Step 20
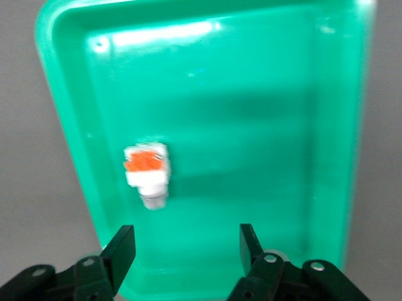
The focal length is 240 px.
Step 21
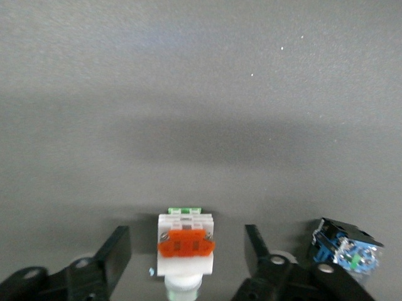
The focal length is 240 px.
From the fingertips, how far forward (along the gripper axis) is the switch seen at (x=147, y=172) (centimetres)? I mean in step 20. 7.0
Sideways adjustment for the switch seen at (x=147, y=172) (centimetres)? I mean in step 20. left 4.2
